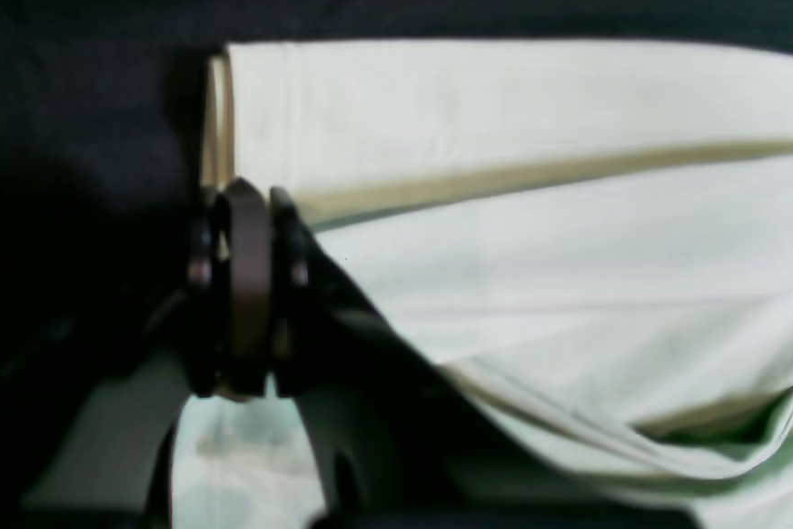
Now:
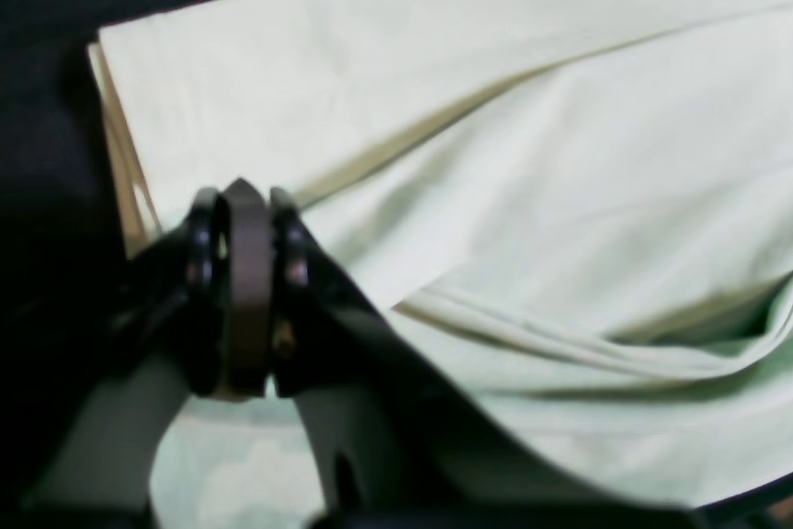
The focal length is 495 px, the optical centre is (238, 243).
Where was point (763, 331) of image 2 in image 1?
[762, 439]
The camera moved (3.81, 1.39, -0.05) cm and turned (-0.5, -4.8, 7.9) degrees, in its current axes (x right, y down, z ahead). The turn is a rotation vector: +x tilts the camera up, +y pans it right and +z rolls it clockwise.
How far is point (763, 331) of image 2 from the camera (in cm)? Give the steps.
In image 1: (762, 439)
Lens distortion: too large to triangulate
Depth: about 17.0 cm
